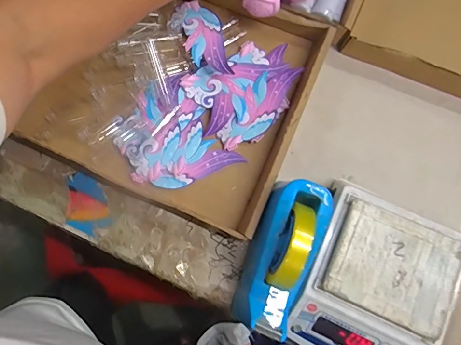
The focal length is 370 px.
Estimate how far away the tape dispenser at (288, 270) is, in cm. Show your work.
Opposite edges: (310, 181), (253, 330)
True span ≈ 20.9 cm
Span in pixels = √((310 − 253)² + (330 − 181)²) = 160 px
Distance = focal length × true span ÷ span in pixels = 370 × 20.9 ÷ 160 = 48.3 cm
